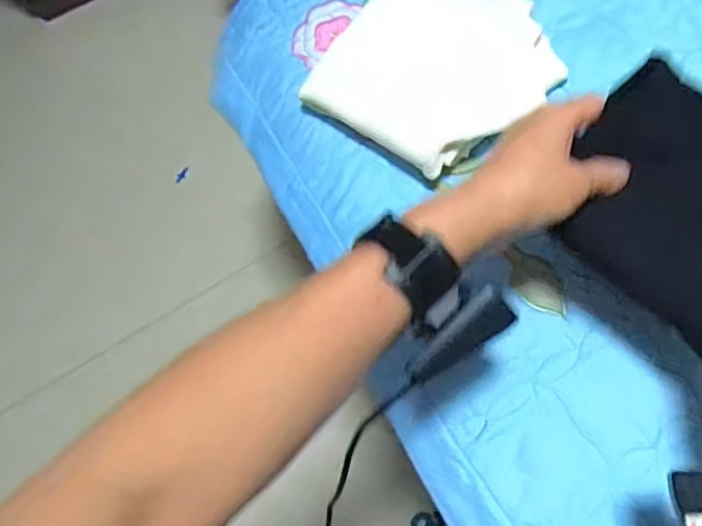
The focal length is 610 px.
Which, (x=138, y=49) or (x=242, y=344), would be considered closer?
(x=242, y=344)

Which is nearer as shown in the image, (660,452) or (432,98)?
(660,452)

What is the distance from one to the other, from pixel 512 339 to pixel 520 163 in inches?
6.18

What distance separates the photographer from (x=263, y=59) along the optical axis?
2.022 feet

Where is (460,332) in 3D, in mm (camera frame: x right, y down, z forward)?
(66, 40, 350)

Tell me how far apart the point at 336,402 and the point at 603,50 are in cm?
42.2

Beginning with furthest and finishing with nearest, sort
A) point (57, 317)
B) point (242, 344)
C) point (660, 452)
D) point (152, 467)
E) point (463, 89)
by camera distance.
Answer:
point (57, 317)
point (463, 89)
point (660, 452)
point (242, 344)
point (152, 467)

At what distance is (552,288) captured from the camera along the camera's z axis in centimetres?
46.1

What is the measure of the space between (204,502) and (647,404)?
29.7 cm

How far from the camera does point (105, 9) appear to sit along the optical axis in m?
1.529

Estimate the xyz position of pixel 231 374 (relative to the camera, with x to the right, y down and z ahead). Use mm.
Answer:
(-51, 51, 305)

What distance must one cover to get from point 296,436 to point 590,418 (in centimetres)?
22.3

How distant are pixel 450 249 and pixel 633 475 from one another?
214 mm

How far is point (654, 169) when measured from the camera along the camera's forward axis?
1.258 feet

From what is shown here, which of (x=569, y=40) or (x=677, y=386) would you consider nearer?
(x=677, y=386)

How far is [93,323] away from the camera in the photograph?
163.1 centimetres

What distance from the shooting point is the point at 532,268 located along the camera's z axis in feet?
1.543

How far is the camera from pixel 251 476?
300mm

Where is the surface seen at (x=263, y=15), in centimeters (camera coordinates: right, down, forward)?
(-7.9, -24.8, 63.4)

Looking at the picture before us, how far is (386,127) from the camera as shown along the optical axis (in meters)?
0.516

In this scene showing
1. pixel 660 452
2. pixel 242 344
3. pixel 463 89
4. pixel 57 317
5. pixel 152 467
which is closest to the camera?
pixel 152 467

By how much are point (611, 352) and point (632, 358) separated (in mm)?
16

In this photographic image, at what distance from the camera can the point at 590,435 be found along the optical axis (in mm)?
412
